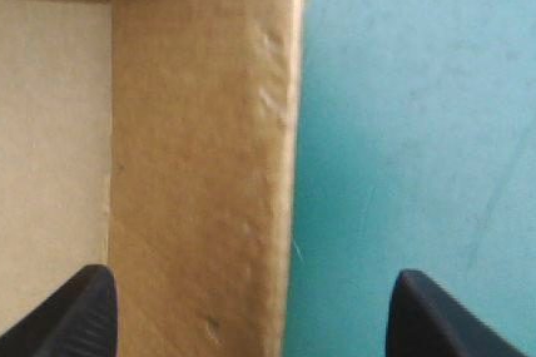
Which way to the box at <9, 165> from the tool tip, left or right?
left
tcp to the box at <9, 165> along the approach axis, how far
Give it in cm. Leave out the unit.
11.0
